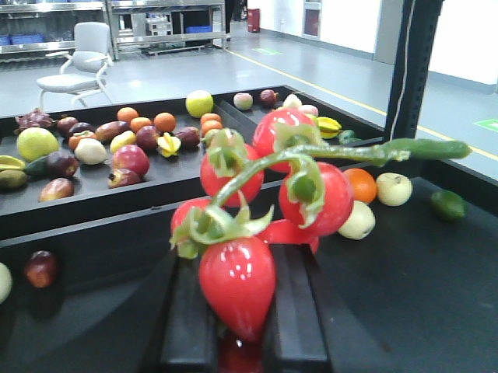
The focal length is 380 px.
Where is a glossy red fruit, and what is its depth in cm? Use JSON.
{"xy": [237, 276], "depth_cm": 9.0}
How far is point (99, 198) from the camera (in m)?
0.87
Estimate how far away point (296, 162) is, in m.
0.11
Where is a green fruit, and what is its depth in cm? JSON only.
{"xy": [448, 205], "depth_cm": 86.2}
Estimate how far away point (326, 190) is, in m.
0.11
